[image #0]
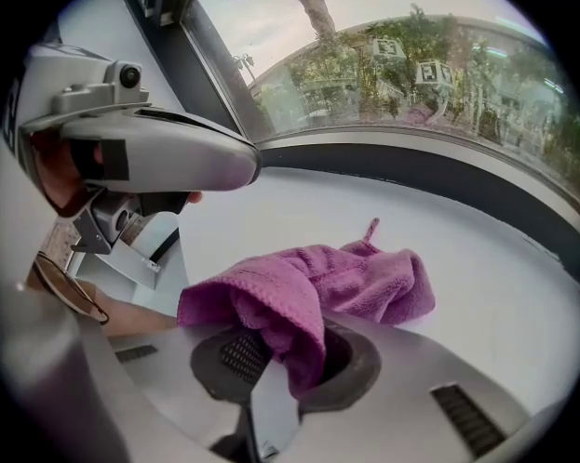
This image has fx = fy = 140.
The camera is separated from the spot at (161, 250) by 1.150 metres.
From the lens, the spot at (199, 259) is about 0.223 metres away.
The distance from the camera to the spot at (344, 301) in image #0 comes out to 0.099 metres.
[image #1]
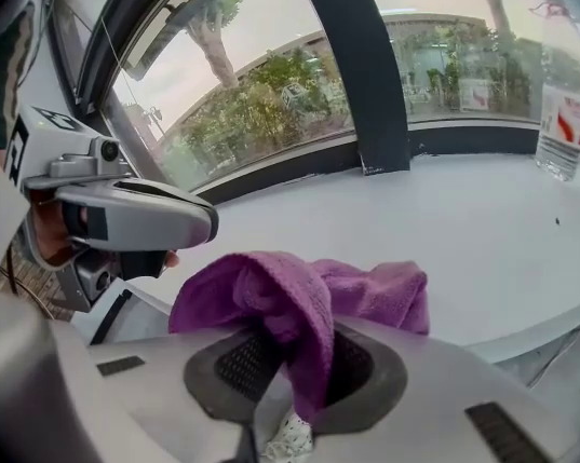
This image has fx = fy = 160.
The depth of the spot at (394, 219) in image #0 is 0.133 metres.
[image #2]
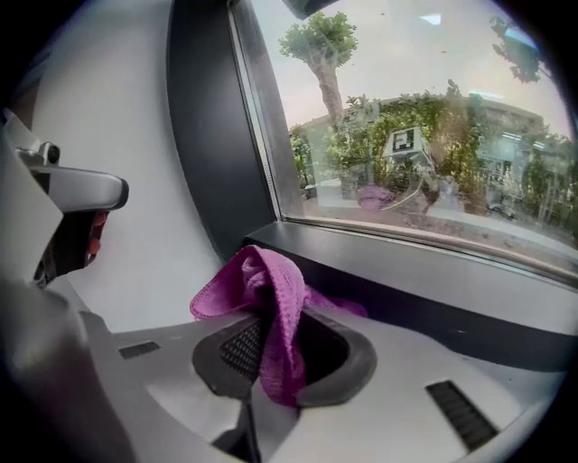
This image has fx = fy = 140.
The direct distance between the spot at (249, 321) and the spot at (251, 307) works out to 0.014 metres.
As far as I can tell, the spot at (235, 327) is 0.065 metres from the camera.
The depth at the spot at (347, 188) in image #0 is 0.193 metres.
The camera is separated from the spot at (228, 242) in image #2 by 0.196 metres.
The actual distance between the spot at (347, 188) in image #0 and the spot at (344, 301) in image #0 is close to 0.157 metres.
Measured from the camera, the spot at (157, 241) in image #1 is 0.074 metres away.
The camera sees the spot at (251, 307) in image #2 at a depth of 0.089 metres.
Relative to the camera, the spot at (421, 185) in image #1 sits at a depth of 0.179 metres.
